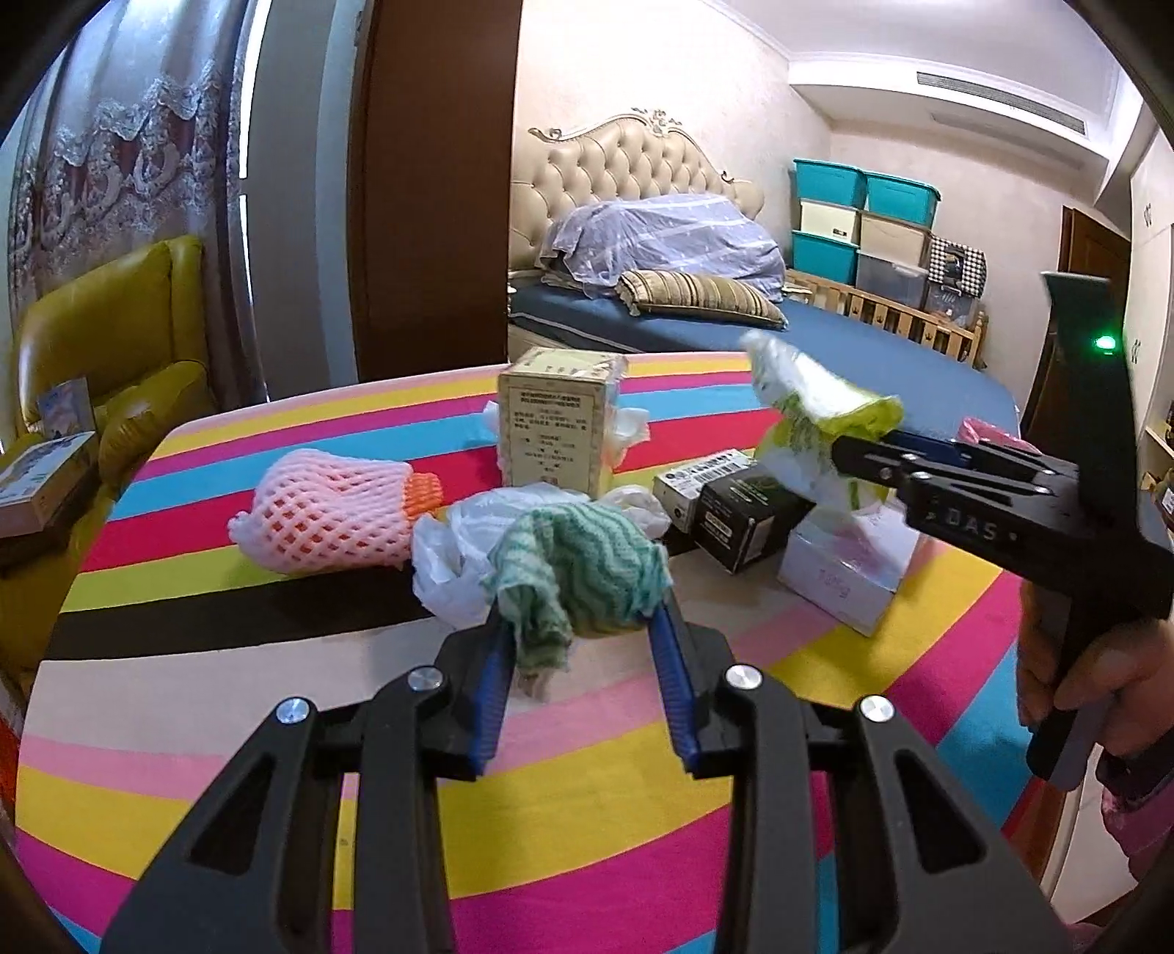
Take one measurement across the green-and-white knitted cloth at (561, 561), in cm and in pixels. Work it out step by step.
Real size ≈ 3.4 cm
Opposite edges: (530, 512), (605, 631)
Size in the image = √((605 − 530)² + (631 − 512)²) = 141 px
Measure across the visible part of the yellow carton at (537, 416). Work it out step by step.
Real size ≈ 5.2 cm
Opposite edges: (499, 411), (608, 426)
Size in the image = √((608 − 499)² + (426 − 411)²) = 110 px
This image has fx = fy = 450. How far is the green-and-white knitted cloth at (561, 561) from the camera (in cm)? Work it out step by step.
Distance from the camera = focal length × real size ÷ size in the image = 450 × 3.4 ÷ 141 = 10.9 cm
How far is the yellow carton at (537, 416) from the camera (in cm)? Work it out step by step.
Distance from the camera = focal length × real size ÷ size in the image = 450 × 5.2 ÷ 110 = 21.3 cm
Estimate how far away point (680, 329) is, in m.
1.30
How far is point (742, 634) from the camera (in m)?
0.20
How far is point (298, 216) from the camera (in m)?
1.03
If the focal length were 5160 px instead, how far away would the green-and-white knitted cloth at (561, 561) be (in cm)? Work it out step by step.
Distance from the camera = focal length × real size ÷ size in the image = 5160 × 3.4 ÷ 141 = 124.4 cm
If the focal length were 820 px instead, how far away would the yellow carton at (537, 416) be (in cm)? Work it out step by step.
Distance from the camera = focal length × real size ÷ size in the image = 820 × 5.2 ÷ 110 = 38.8 cm
